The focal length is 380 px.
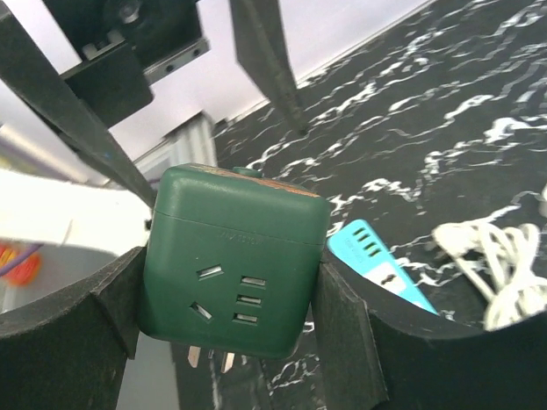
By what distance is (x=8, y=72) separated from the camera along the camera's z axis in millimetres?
147

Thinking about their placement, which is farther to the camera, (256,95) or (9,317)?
(256,95)

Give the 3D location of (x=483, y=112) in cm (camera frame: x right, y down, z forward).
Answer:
(24.7, -10.9, 46.5)

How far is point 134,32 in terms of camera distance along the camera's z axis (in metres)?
0.204

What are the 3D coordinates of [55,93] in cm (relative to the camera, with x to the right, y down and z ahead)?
(-9.7, -5.0, 16.2)

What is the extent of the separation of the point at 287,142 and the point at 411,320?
0.523 m

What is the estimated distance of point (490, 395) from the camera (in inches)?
1.79

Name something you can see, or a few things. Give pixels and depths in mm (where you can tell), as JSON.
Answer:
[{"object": "metal prongs", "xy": [193, 356]}, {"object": "green plug cube", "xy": [231, 268], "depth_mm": 120}]

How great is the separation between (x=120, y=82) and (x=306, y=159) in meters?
0.368

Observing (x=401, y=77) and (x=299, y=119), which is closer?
(x=299, y=119)

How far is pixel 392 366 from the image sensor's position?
0.065 meters

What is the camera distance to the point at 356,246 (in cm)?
42.1

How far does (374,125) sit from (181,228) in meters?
0.455

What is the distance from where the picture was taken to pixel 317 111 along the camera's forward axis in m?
0.589

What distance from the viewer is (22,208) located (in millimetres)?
331

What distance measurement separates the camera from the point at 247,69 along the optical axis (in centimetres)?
23.5

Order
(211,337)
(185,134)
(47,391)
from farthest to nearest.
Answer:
1. (185,134)
2. (211,337)
3. (47,391)

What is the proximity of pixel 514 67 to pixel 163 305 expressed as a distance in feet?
1.705
